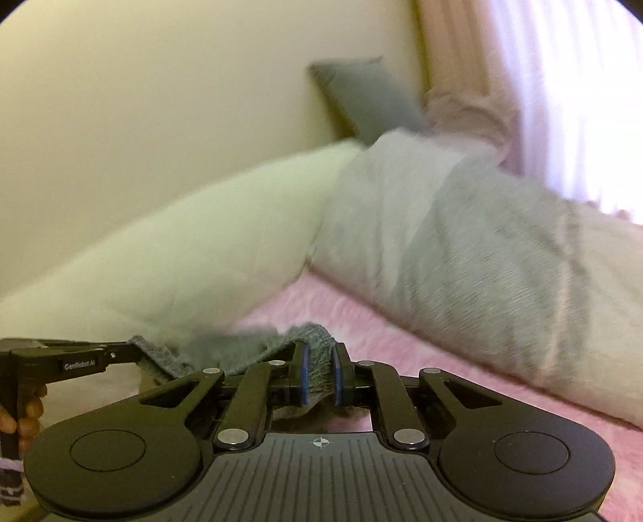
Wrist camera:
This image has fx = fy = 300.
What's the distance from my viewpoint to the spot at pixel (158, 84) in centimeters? around 55.5 cm
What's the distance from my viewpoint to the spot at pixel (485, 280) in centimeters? around 44.4 cm
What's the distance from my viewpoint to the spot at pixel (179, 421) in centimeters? around 6.0 cm
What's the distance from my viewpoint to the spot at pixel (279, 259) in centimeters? around 69.1 cm
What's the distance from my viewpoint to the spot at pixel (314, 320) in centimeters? around 62.4 cm
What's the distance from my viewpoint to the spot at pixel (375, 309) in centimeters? around 57.6 cm
